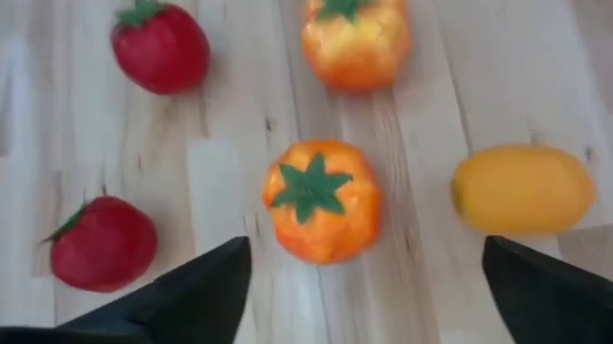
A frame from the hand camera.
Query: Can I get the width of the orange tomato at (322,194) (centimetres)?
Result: 7
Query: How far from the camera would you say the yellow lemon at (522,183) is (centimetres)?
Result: 20
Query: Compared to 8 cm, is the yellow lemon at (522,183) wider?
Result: no
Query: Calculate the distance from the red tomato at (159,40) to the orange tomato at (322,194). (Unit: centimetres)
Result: 17
